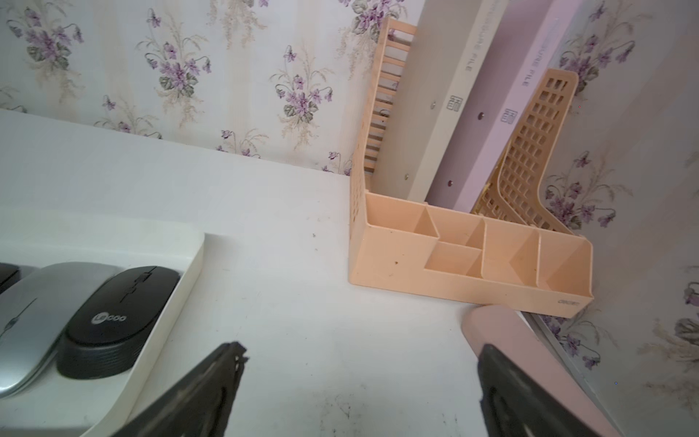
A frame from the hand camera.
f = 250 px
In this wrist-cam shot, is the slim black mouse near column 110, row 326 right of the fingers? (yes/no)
No.

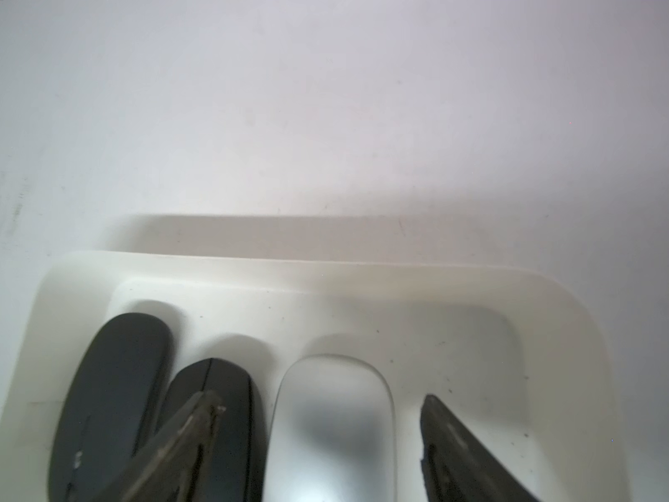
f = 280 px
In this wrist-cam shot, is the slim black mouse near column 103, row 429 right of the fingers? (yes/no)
No.

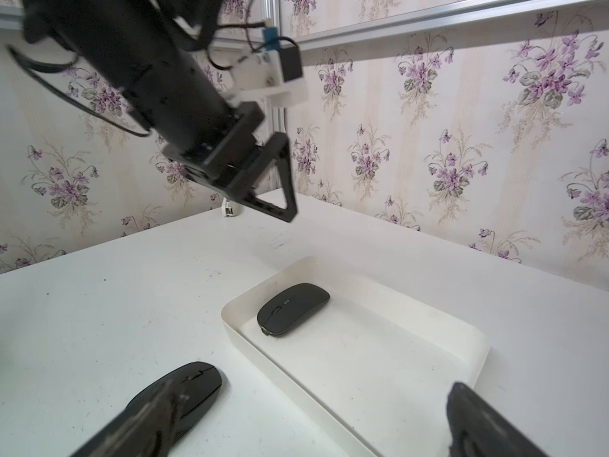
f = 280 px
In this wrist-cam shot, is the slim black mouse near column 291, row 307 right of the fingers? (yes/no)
No.

